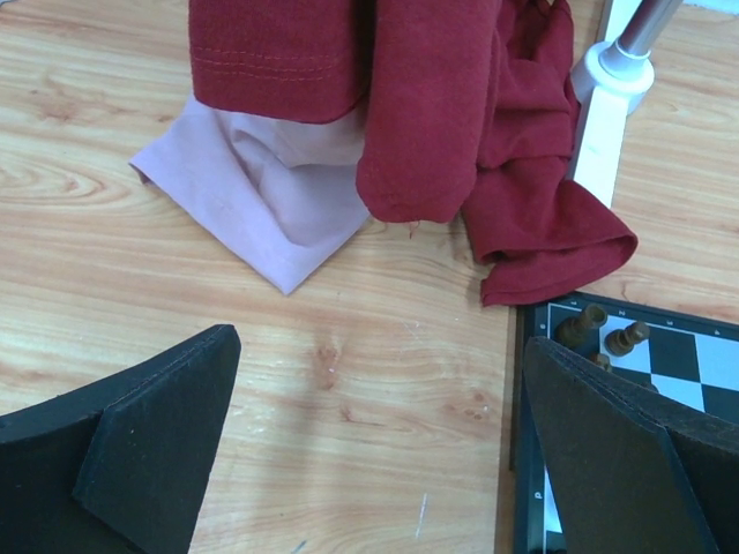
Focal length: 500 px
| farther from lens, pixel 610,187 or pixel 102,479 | pixel 610,187 |
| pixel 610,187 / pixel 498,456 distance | 8 inches |
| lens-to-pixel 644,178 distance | 15 inches |
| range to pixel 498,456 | 11 inches |
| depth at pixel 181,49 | 15 inches |
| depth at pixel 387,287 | 12 inches |
